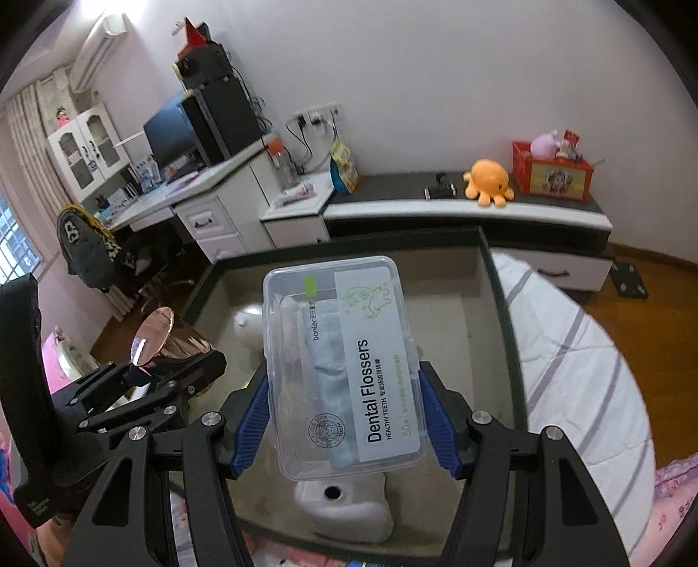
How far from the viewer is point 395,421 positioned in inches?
3.49

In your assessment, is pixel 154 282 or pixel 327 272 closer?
pixel 327 272

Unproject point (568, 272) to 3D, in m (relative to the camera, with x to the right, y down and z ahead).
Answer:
(0.883, -0.104, 0.782)

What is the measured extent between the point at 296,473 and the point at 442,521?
106 millimetres

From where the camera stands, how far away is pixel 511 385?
0.125m

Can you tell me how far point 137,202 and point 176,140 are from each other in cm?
68.5

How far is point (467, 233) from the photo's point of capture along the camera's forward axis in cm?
20.4

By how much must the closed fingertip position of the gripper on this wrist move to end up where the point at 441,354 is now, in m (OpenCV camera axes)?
(0.073, 0.006, 0.065)

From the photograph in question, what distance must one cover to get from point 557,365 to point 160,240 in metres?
1.906

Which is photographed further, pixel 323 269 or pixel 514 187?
pixel 514 187

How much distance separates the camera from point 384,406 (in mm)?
91

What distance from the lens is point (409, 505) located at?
4.99 inches

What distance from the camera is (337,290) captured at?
109 millimetres

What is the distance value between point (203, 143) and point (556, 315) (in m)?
1.265

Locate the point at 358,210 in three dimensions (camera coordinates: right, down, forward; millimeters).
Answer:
(55, -336, 975)

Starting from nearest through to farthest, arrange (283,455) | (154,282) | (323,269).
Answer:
(283,455)
(323,269)
(154,282)

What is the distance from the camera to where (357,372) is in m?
0.096

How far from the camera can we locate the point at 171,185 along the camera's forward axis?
1.179 m

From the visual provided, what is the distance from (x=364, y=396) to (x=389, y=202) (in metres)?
0.967

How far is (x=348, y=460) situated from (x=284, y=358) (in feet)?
0.154

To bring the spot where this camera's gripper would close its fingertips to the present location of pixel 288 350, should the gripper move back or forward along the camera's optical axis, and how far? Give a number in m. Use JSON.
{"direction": "back", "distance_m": 0.026}

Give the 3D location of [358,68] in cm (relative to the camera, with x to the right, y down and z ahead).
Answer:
(6.0, -94.9, 80.3)

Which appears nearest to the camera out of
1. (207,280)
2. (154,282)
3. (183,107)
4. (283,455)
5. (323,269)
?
(283,455)

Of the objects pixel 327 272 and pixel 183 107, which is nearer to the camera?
pixel 327 272

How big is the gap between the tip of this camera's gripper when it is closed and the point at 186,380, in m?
0.093

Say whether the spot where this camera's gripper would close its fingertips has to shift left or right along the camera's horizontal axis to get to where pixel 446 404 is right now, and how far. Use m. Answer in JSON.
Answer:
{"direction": "right", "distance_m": 0.033}

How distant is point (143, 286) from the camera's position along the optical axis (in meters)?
1.392
